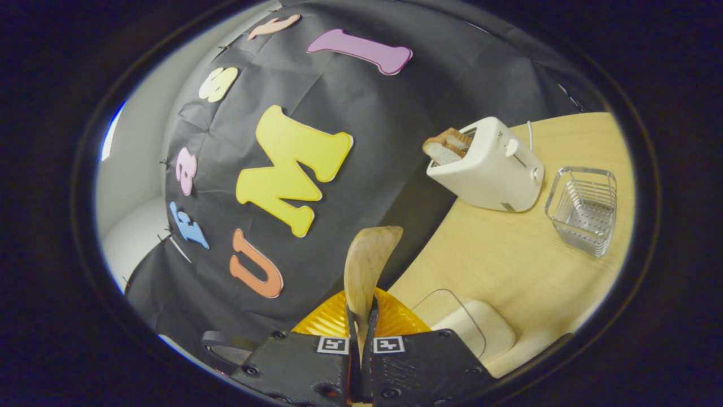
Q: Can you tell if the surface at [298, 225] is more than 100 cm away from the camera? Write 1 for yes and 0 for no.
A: 0
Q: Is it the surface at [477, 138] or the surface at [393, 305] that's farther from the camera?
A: The surface at [477, 138]
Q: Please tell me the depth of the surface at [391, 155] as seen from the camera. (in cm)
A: About 47.1 cm
